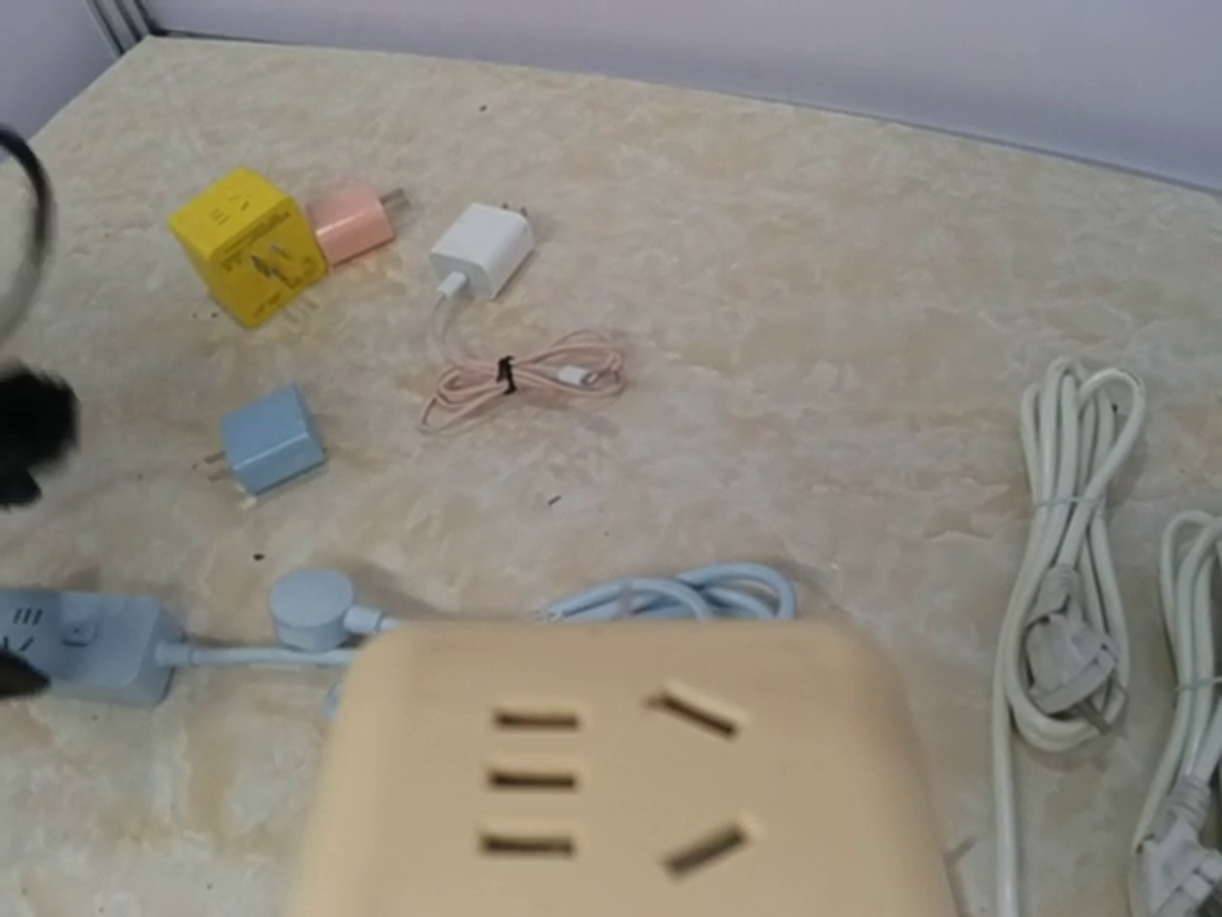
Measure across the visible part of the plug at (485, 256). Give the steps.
Actual size ≈ 4.3 cm
Endpoints: (450, 228), (510, 276)
Apparent size = √((510 - 450)² + (276 - 228)²) = 77 px
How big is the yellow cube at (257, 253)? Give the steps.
Actual size ≈ 8.2 cm
Endpoints: (209, 187), (292, 300)
Apparent size = √((292 - 209)² + (300 - 187)²) = 140 px
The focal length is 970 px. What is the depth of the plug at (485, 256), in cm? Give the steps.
Distance = focal length × actual size / apparent size = 970 × 4.3 / 77 = 54.2 cm
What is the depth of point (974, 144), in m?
0.534
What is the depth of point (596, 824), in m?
0.076
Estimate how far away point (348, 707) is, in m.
0.088
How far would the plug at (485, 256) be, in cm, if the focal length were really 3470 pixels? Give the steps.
Distance = focal length × actual size / apparent size = 3470 × 4.3 / 77 = 193.8 cm
